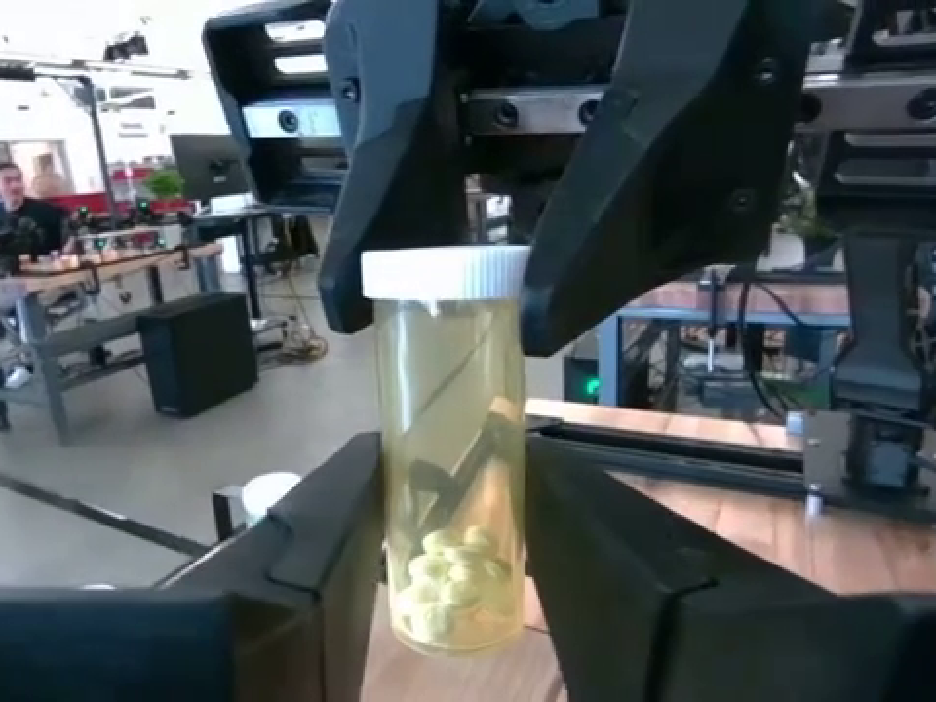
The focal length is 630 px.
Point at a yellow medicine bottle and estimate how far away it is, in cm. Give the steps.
Location: (445, 289)
Edges: (445, 248), (445, 654)
Span in pixels = 654 - 248 = 406 px
Actual span ~ 6.3 cm
Depth = focal length * actual span / span in pixels = 630 * 6.3 / 406 = 9.8 cm
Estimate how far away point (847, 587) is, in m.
0.488
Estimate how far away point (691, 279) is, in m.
1.569
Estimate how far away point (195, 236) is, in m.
3.950
